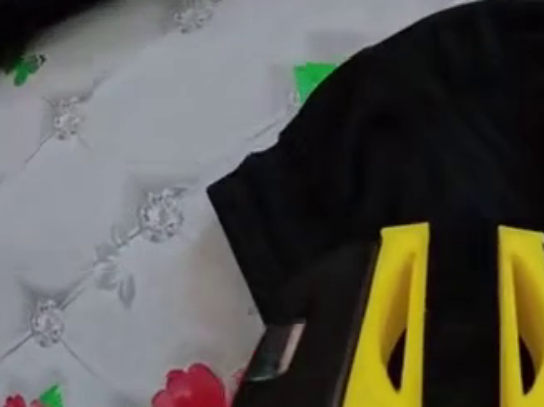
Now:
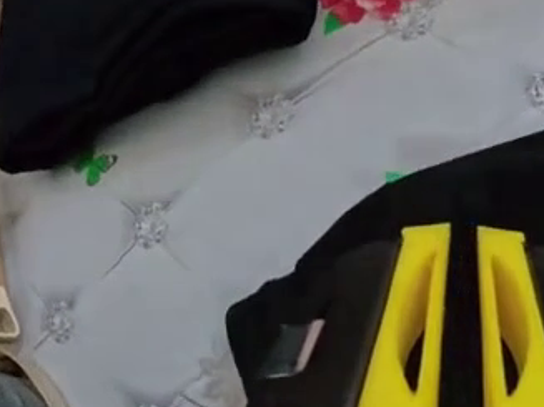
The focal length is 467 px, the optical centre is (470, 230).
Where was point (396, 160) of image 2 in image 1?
[306, 53]
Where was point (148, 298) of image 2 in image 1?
[57, 189]
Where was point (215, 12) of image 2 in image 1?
out of view
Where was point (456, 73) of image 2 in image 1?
out of view
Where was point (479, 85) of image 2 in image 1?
out of view
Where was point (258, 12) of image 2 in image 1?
out of view
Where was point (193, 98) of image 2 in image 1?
[124, 2]
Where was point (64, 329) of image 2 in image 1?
out of view
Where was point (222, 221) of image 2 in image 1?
[134, 111]
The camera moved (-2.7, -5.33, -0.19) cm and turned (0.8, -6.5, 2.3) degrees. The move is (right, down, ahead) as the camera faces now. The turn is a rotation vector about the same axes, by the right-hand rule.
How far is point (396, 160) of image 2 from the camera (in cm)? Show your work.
Same point in image 1: (306, 53)
Lens distortion: too large to triangulate
Depth by eye ≈ 25.3 cm
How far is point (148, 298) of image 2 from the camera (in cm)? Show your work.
Same point in image 1: (57, 189)
Lens distortion: too large to triangulate
Depth by eye ≈ 24.5 cm
